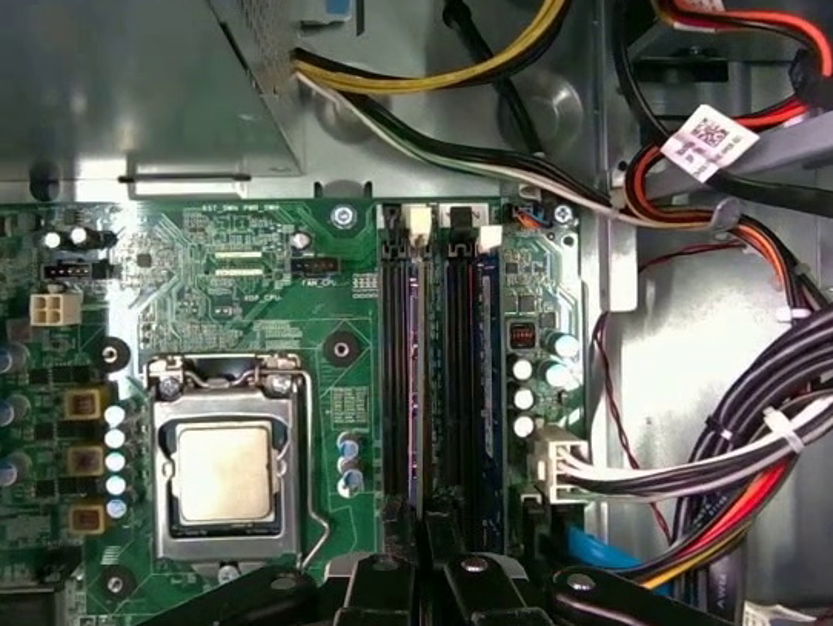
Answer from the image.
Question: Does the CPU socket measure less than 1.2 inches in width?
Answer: no

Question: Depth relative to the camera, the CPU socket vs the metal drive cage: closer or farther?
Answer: farther

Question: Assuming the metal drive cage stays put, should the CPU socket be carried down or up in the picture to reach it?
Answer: up

